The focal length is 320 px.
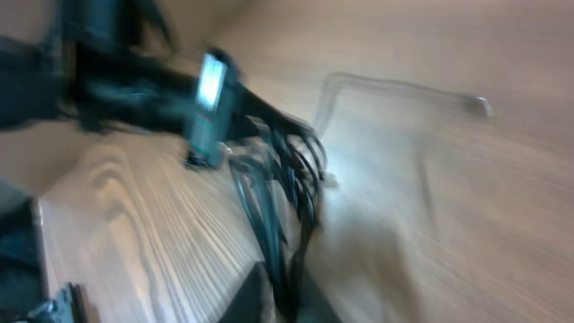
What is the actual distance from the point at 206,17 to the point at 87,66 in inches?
26.48

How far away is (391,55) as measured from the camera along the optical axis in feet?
1.553

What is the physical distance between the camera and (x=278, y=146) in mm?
261

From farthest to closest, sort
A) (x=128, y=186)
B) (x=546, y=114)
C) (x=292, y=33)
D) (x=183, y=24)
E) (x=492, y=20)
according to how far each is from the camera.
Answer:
(x=183, y=24) > (x=292, y=33) > (x=128, y=186) > (x=492, y=20) > (x=546, y=114)

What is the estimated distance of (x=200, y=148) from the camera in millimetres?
245

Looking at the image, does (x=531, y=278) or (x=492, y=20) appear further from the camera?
(x=492, y=20)

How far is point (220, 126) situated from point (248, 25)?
0.606m

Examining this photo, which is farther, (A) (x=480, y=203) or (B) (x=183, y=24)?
(B) (x=183, y=24)

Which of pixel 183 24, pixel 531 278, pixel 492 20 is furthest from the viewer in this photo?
pixel 183 24

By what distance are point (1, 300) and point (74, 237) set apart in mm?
1604

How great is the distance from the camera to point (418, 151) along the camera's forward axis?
360 mm

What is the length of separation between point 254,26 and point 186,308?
626 mm

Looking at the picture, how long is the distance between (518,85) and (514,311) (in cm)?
24.2

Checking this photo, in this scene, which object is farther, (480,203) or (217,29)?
(217,29)

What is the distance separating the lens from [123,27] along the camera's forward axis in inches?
9.30

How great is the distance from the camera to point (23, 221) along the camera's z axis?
1831mm

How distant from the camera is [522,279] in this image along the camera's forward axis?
25.2cm

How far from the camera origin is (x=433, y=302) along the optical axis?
26.9cm

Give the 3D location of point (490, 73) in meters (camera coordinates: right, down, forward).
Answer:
(0.244, -0.106, 0.377)

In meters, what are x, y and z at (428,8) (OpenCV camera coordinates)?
(0.225, -0.244, 0.499)

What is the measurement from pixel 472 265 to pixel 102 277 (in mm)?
504

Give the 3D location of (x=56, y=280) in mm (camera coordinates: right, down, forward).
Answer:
(-397, 206, 529)

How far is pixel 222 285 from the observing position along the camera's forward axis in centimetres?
37.4
